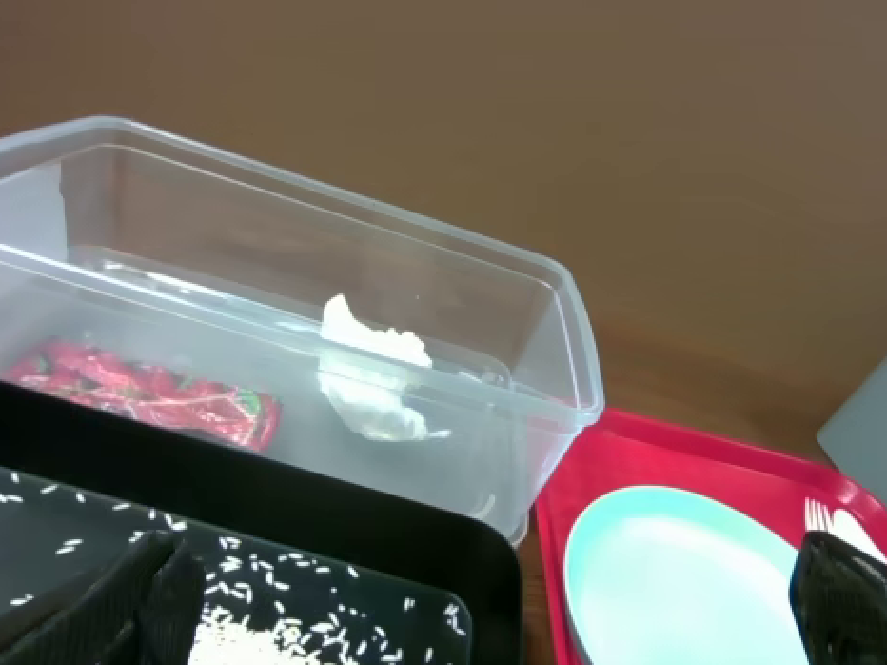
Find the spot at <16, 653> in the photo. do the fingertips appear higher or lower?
Higher.
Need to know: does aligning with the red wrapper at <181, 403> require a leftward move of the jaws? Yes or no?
Yes.
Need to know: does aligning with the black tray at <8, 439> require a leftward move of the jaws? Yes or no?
Yes.
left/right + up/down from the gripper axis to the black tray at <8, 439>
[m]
Left by 0.214 metres, then down by 0.083 metres.
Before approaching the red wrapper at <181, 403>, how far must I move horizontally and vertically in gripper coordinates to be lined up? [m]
Left by 0.165 metres, then down by 0.096 metres.
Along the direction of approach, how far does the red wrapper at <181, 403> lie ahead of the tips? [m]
0.203 metres.
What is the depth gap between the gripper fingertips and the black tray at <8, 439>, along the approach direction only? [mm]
151 millimetres.
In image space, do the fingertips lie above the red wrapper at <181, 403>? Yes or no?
No.
